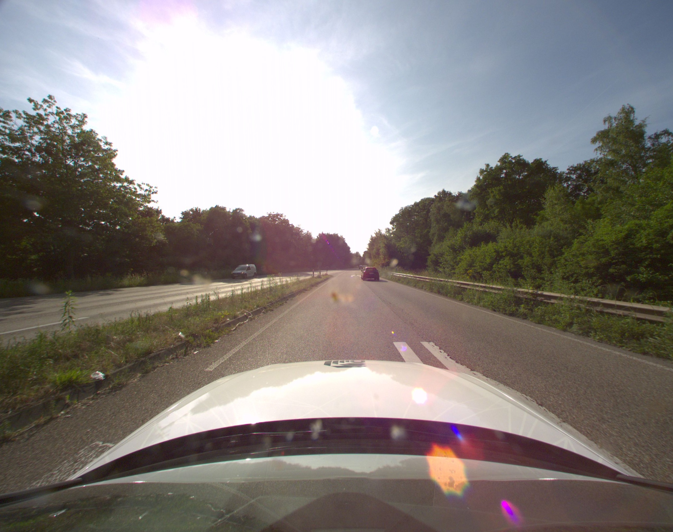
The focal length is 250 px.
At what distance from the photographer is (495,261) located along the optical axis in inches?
839

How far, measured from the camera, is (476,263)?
2378 cm

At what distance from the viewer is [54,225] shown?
59.1 ft

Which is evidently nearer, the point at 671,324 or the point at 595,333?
the point at 671,324

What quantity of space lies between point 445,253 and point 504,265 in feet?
44.2

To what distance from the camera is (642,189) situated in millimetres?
16032

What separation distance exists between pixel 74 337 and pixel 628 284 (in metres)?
18.4

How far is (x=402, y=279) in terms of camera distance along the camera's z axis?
22693 mm

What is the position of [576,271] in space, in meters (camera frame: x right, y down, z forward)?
(11.89, 0.33, 12.73)

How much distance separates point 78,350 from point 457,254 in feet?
106

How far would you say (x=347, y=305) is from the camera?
988 cm

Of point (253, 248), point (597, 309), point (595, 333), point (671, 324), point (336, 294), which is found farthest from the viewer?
point (253, 248)

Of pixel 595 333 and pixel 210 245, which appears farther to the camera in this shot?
pixel 210 245

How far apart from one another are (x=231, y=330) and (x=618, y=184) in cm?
3402

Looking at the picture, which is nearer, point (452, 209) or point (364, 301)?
point (364, 301)

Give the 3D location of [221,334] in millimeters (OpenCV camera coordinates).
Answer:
(-2638, 1512, 5535)

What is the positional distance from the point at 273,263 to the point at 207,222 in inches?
898

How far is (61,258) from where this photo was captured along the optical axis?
23.1 m

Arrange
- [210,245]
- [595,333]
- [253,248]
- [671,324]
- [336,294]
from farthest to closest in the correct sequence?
[253,248], [210,245], [336,294], [595,333], [671,324]

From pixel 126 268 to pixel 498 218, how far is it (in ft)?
143

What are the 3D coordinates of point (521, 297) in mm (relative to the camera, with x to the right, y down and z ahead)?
(5458, 979, 7630)

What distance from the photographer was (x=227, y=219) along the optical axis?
4478 centimetres

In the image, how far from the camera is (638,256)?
35.7 ft
